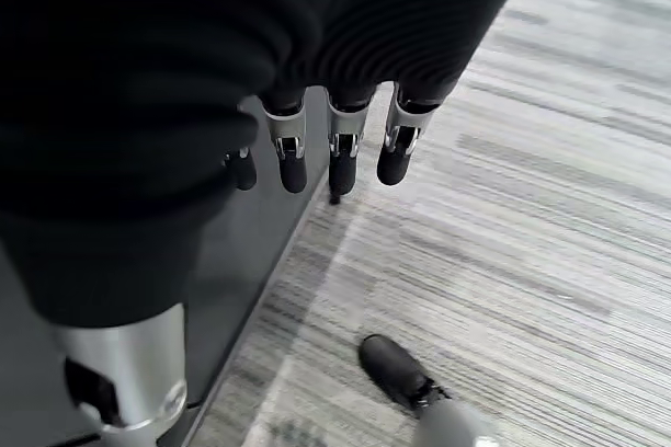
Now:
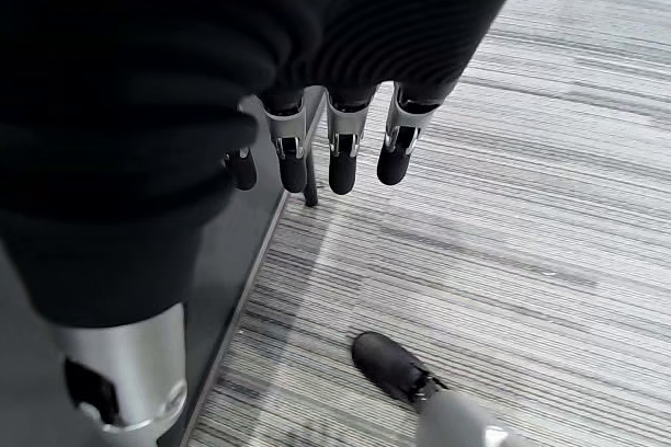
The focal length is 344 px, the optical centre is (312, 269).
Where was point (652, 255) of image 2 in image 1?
[669, 290]
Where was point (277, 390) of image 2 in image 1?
[283, 381]
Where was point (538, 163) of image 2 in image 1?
[567, 186]
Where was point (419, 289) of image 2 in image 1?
[432, 298]
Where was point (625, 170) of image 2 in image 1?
[654, 202]
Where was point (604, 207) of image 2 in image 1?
[628, 237]
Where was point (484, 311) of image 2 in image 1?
[494, 327]
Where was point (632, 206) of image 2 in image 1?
[655, 239]
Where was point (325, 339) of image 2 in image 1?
[334, 336]
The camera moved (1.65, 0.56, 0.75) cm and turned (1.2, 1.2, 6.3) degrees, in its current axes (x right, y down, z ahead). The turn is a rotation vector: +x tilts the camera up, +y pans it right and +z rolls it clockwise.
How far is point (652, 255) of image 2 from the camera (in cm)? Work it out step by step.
In image 1: (669, 290)
Lens distortion: small
With the camera's turn undone = (669, 290) rotated by (-1.2, -1.2, -6.3) degrees = (655, 259)
Disparity in y = 259 − 255 = 4 px, too small to triangulate
Depth by eye ≈ 52.2 cm
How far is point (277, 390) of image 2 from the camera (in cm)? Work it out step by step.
In image 1: (283, 381)
Lens distortion: small
With the camera's turn undone = (283, 381) rotated by (-1.2, -1.2, -6.3) degrees = (288, 392)
Disparity in x = 288 − 277 = 11 px
Pixels from centre = 288 − 312 = -24 px
Depth = (focal length × move right − pixels from centre × move ahead) ÷ disparity = (344 × 1.65 − (-24) × 0.75) ÷ 11 = (567.6 − (-18)) ÷ 11 = 585.6 ÷ 11 = 53.2 cm
